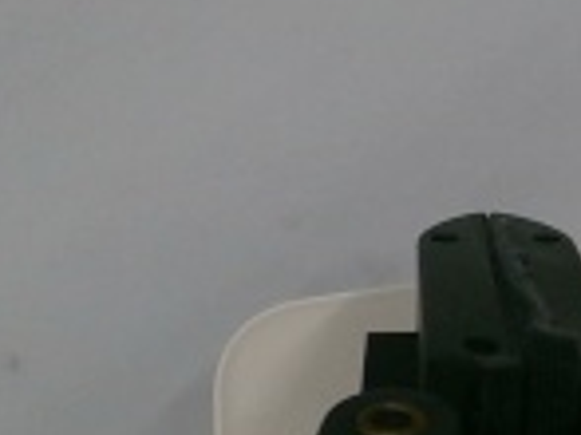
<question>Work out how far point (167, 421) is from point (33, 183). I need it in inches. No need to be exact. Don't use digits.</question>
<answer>two inches</answer>
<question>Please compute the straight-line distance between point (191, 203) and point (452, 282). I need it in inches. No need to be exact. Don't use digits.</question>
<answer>three inches</answer>
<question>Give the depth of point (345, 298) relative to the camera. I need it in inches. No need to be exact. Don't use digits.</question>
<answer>five inches</answer>
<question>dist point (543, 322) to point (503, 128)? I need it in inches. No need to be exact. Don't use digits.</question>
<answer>four inches</answer>
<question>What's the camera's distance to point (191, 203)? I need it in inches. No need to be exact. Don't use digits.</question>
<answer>seven inches</answer>
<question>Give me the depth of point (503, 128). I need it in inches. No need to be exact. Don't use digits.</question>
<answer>six inches</answer>
